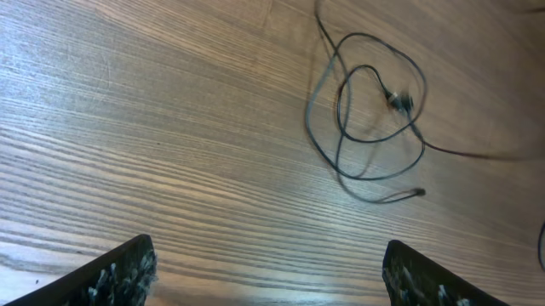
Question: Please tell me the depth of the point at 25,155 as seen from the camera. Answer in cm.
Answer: Maybe 24.3 centimetres.

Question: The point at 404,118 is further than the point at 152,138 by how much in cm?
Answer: 14.1 centimetres behind.

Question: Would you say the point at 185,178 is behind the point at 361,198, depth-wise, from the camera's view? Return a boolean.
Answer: false

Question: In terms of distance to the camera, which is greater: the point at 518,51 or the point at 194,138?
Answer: The point at 518,51, I'd say.

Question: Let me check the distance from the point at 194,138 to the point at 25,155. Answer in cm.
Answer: Around 14.8 centimetres, point to point.

